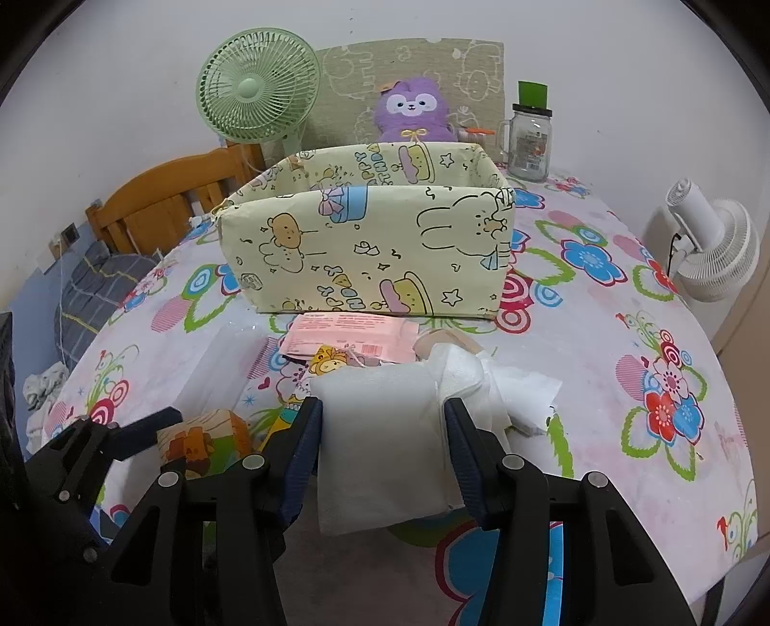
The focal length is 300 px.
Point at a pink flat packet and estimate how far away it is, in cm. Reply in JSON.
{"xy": [347, 335], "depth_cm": 19.8}
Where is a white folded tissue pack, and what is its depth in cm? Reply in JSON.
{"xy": [385, 443], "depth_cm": 10.8}
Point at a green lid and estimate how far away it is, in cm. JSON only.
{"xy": [532, 95], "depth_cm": 32.6}
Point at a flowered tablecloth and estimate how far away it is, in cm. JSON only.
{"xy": [602, 385], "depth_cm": 15.5}
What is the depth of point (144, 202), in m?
0.675
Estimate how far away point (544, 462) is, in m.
0.130
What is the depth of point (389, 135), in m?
0.445
